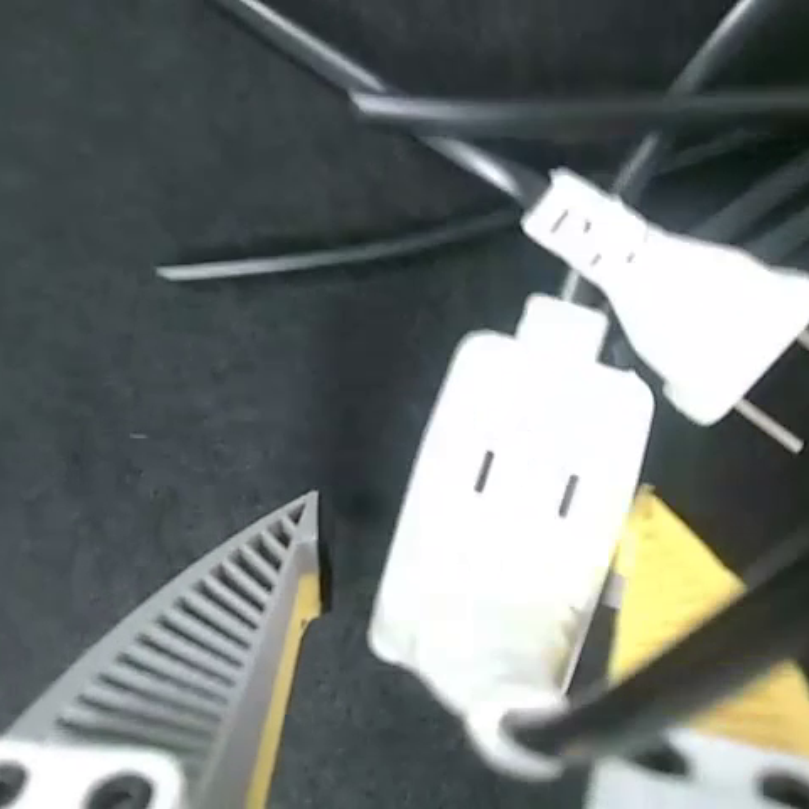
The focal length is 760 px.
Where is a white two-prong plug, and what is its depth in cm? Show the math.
Location: (688, 310)
Edge pixels: (661, 376), (718, 244)
Size in the image = √((718 − 661)² + (376 − 244)²) = 144 px
Physical size ≈ 1.9 cm
Distance = focal length × physical size ÷ size in the image = 760 × 1.9 ÷ 144 = 10.0 cm
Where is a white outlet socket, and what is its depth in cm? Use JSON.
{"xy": [519, 508], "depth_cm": 10.3}
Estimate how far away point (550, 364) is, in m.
0.106
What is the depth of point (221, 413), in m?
0.128
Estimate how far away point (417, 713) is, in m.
0.136
